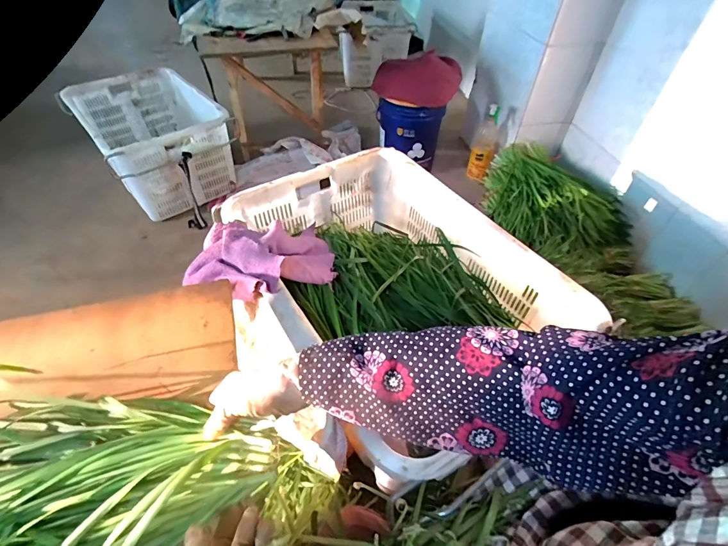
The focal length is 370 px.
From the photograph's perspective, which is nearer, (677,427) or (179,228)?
(677,427)

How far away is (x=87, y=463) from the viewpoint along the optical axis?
1.148ft

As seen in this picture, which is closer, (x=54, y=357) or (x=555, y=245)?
(x=54, y=357)

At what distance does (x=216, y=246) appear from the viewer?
689 mm

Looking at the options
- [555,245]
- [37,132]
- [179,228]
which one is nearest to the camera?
[555,245]

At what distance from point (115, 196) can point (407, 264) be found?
1.772 metres

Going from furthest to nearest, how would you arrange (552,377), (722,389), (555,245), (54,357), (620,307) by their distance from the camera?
(555,245) > (620,307) > (54,357) > (552,377) > (722,389)

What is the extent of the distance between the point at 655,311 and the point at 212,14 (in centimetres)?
187.8

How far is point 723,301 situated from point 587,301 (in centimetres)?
86.2

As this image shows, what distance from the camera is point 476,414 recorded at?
338 mm

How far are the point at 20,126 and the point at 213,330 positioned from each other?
2.450 m

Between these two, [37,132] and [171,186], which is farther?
[37,132]

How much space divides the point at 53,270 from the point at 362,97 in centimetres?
188.4

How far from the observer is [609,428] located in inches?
10.46

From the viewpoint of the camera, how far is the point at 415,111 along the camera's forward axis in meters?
1.531

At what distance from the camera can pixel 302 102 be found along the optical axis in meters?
2.327

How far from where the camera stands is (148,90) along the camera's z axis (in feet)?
5.765

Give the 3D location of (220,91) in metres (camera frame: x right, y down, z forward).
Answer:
(-0.602, -0.758, 1.557)

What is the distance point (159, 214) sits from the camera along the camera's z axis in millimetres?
1534

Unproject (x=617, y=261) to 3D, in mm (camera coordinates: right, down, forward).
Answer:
(976, -43, 1432)

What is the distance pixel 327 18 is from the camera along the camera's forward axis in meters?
1.333

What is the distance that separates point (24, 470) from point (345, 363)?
12.61 inches

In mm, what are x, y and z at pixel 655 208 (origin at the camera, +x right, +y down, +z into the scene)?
(1095, -242, 1397)
